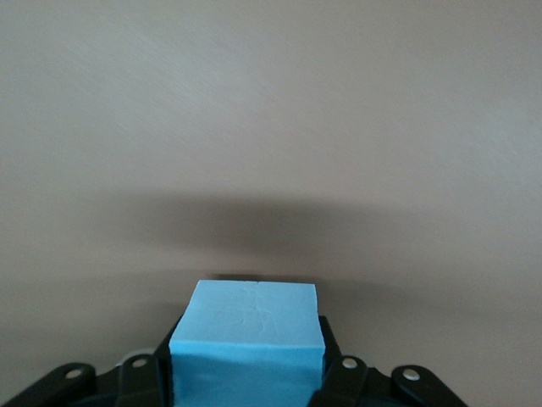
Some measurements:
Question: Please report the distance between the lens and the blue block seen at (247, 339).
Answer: 11.9cm

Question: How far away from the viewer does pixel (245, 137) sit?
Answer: 18.3cm

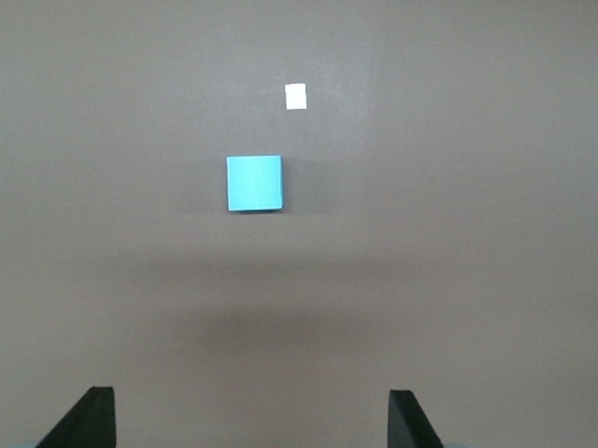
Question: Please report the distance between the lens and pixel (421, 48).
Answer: 56.2cm

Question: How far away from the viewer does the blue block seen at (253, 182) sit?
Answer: 52.6cm

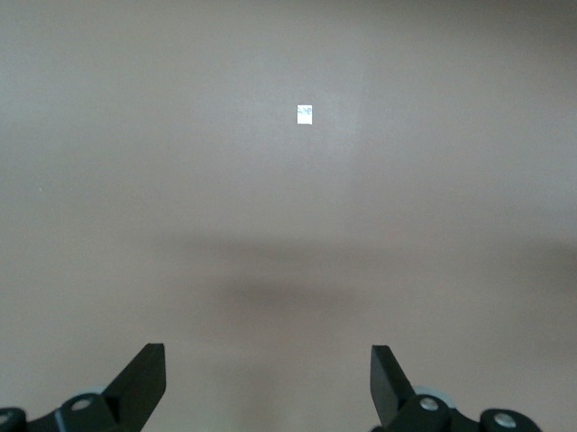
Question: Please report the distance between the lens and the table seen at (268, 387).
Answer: 65.9cm

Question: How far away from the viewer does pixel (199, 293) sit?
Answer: 63.4cm

